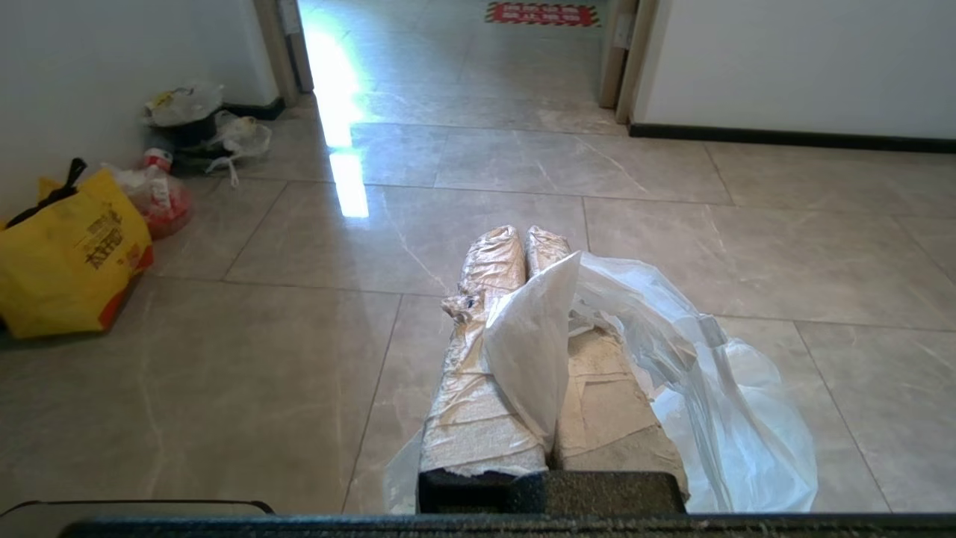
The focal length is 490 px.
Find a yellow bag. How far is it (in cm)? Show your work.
Location: (75, 252)
Edge pixels: (37, 212), (107, 327)
Size in the image = √((107 - 37)² + (327 - 212)²) = 135 px
Physical size ≈ 24.1 cm
Depth = focal length · physical size / size in the image = 490 · 24.1 / 135 = 87.5 cm
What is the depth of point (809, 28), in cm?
133.7
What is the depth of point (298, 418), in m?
0.826
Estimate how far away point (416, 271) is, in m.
1.097
